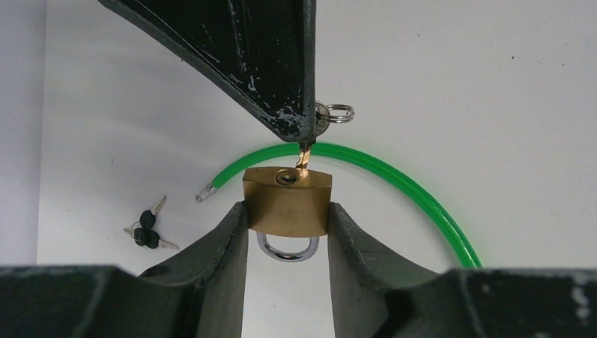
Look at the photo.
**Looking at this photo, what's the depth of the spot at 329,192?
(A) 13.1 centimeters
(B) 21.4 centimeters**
A

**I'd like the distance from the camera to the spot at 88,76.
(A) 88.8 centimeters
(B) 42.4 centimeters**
B

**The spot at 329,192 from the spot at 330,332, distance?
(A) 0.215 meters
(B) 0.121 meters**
A

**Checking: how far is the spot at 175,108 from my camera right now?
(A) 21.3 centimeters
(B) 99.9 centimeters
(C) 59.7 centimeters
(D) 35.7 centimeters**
D

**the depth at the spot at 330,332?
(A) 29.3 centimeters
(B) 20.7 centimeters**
A

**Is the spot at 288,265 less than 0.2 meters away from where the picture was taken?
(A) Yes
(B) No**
B

